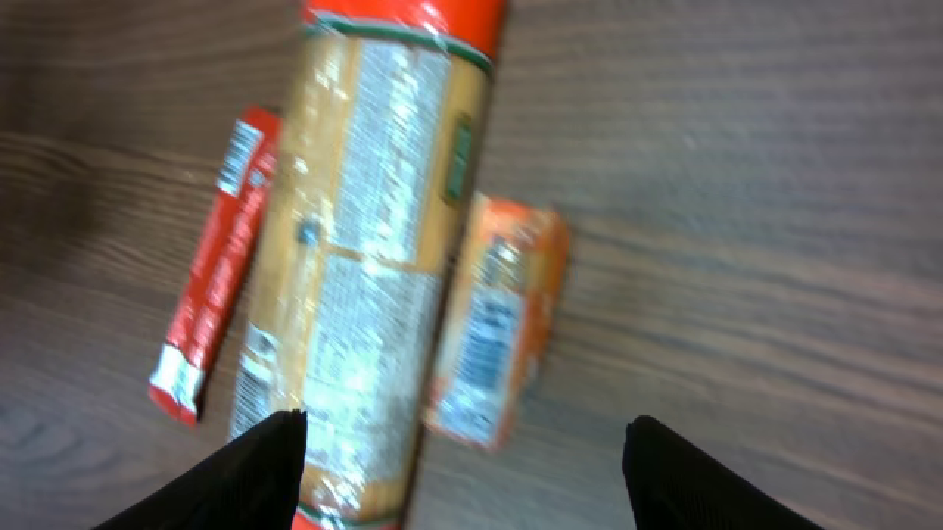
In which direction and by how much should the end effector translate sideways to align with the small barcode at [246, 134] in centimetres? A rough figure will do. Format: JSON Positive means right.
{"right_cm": -10}
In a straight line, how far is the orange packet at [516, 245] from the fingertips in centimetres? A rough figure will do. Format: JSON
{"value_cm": 6}
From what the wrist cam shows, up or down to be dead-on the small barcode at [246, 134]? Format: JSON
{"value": "up"}
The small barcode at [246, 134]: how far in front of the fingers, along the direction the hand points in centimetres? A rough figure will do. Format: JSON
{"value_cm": 15}
